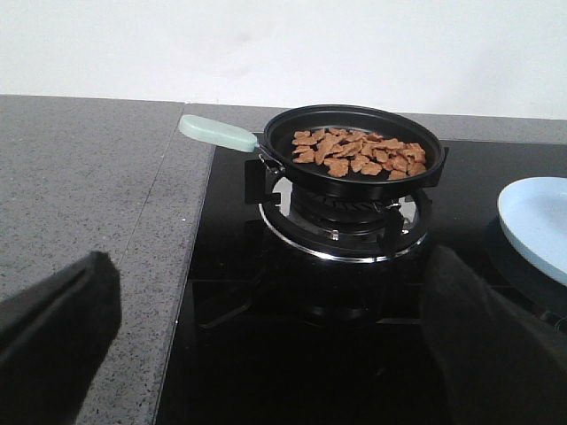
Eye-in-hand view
The point at 393,102: how much farther than the point at 187,281 (m)?
=> 0.328
I'd like the distance from the camera to the point at 114,398. Answer in m.
=> 0.280
What distance separates the point at 286,392 from the camera (m)?
=> 0.287
Depth-wise, which is further back, the point at 75,228 or the point at 459,373?
=> point at 75,228
Checking: how far is the point at 75,228 from the point at 393,102 (m)?
=> 0.497
The point at 358,256 is how far from the camera (m)?
=> 0.391
